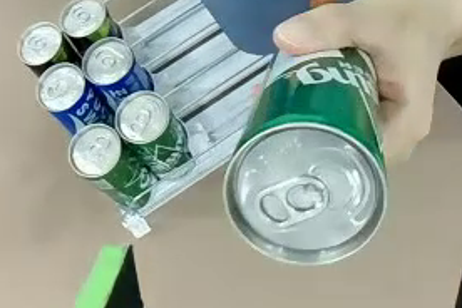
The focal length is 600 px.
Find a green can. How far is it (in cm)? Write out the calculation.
Pixel: (101, 159)
Edges: (98, 187), (126, 147)
Span in the image = √((126 − 98)² + (187 − 147)²) = 49 px
Actual span ≈ 4.6 cm
Distance from the camera = focal length × actual span ÷ span in the image = 600 × 4.6 ÷ 49 = 56.3 cm
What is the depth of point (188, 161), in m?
0.630
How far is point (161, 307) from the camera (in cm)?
60.6
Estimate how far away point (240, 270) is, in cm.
61.8
